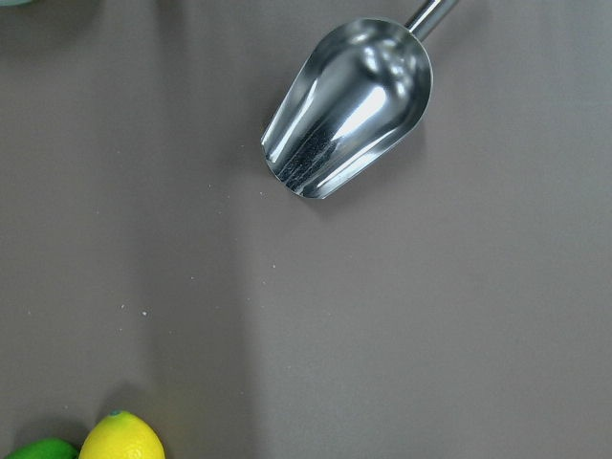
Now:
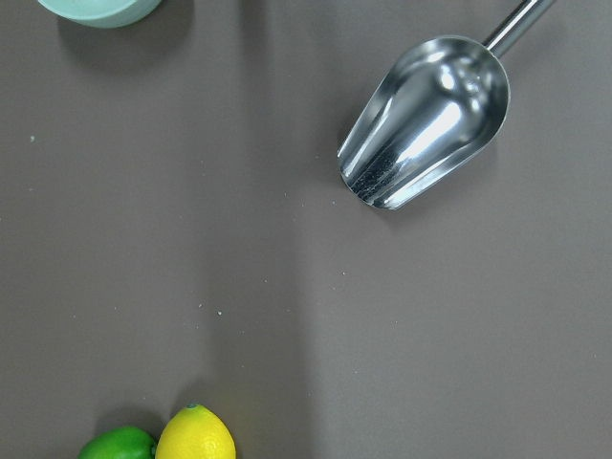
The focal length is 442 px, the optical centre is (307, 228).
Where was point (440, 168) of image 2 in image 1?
[368, 154]
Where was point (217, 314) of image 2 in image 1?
[142, 314]
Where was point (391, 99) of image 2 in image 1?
[316, 82]
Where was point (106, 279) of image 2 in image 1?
[17, 282]
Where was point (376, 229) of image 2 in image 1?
[306, 218]
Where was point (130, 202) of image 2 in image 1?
[40, 197]
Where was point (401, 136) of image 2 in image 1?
[327, 120]
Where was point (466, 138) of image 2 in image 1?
[392, 122]
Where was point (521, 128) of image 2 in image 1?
[448, 112]
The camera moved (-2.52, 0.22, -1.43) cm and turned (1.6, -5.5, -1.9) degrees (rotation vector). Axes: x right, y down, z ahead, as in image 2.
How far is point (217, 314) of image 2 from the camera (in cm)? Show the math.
Match in image 1: (142, 314)
Lens distortion: small
Without the rotation = (142, 314) rotated by (-1.6, 5.5, 1.9) degrees = (185, 319)
Disparity in x = 185 - 217 = -32 px
Pixels from centre = 185 - 307 = -122 px
Depth = (focal length × move right - pixels from centre × move ahead) / disparity = (442 × (-2.52) - (-122) × (-1.43)) / (-32) = (-1113.84 - 174.46) / (-32) = -1288.3 / (-32) = 40.3 cm
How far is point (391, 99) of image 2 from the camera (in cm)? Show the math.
Match in image 1: (316, 82)
Lens distortion: small
Without the rotation = (316, 82) rotated by (-1.6, 5.5, 1.9) degrees = (363, 96)
Disparity in x = 363 - 391 = -28 px
Pixels from centre = 363 - 307 = 56 px
Depth = (focal length × move right - pixels from centre × move ahead) / disparity = (442 × (-2.52) - 56 × (-1.43)) / (-28) = (-1113.84 - (-80.08)) / (-28) = -1033.76 / (-28) = 36.9 cm
